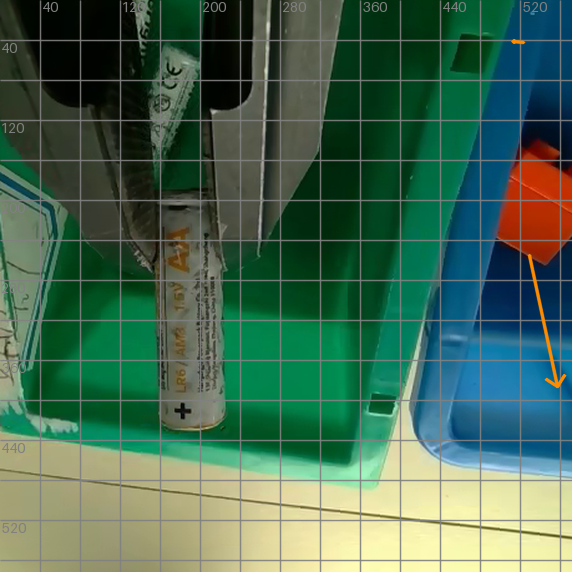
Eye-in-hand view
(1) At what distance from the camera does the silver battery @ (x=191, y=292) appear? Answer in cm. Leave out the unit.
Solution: 9
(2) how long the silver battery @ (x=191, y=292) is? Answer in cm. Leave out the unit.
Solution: 5
